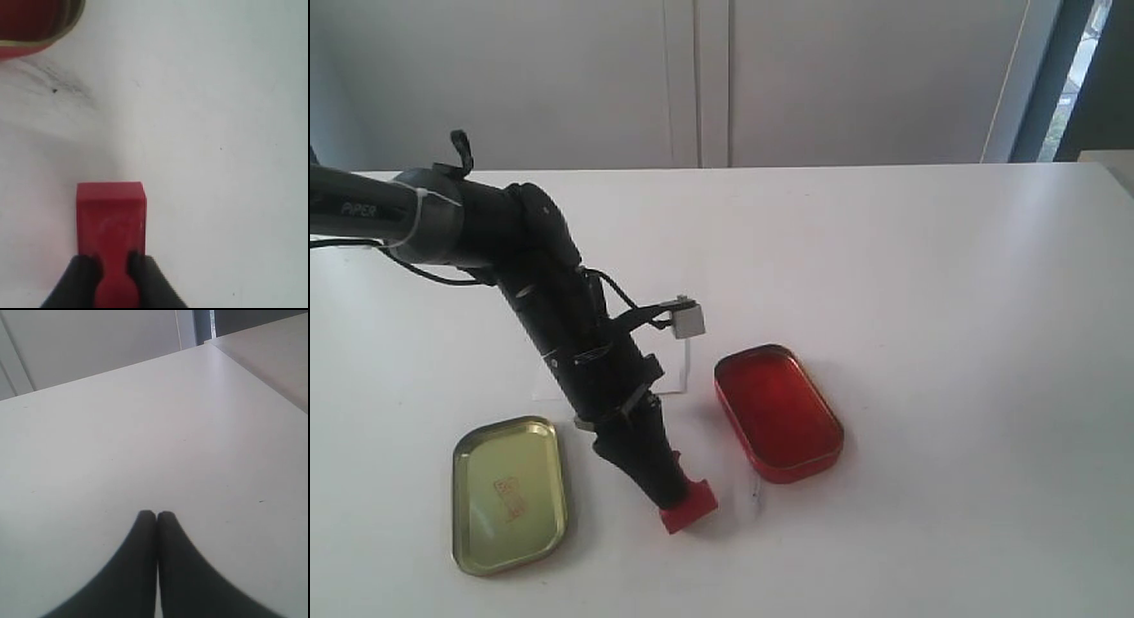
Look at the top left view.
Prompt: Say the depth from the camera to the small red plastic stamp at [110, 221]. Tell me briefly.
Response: Looks like 4.4 inches.

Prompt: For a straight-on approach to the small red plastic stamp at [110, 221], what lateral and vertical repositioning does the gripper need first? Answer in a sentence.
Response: Move 0.0 inches left and 0.8 inches up to align with the small red plastic stamp at [110, 221].

